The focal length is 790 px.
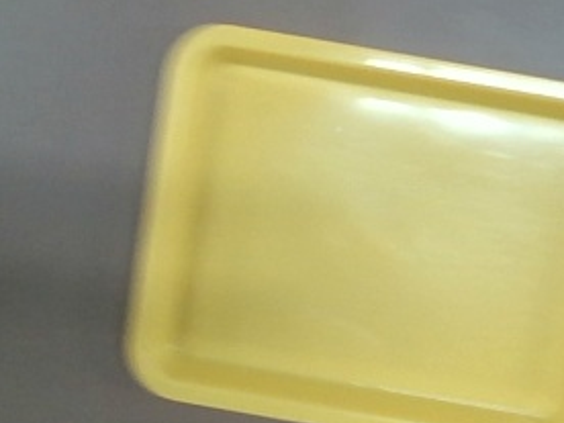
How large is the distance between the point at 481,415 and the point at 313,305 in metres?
0.145

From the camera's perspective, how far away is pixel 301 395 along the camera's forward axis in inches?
22.23

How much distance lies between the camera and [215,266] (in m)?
0.580

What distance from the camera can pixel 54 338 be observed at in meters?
0.600

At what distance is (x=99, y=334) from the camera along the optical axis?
0.595 metres

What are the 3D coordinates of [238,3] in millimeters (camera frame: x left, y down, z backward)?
(30, -147, -559)

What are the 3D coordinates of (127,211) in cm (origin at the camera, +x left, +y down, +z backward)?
(11.0, 0.0, -58.3)

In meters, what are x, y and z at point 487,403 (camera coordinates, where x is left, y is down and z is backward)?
(-0.150, 0.140, -0.567)

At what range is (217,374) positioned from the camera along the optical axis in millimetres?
577

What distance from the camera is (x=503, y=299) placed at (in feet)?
1.832

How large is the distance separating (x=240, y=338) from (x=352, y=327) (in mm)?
82

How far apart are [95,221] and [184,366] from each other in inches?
4.86

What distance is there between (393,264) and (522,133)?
130mm

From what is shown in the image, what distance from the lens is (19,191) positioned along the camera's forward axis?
59.1cm

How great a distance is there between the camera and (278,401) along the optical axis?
0.560 metres

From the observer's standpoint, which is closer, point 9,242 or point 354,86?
point 354,86

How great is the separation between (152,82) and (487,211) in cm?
25.6

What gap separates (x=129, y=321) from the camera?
1.941 ft

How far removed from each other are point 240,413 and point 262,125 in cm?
21.2
